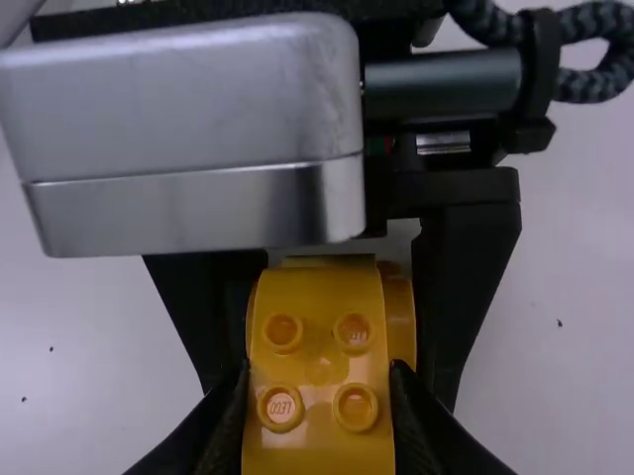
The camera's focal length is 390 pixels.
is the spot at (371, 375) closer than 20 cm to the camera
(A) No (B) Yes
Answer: B
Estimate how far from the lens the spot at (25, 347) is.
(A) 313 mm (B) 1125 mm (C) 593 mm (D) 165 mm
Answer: D
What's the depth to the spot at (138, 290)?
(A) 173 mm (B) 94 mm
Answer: A
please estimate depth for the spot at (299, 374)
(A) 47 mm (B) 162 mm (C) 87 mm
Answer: C
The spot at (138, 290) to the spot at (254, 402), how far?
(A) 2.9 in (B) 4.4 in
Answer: B
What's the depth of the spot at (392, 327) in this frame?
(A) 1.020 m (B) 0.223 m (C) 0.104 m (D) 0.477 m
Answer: C
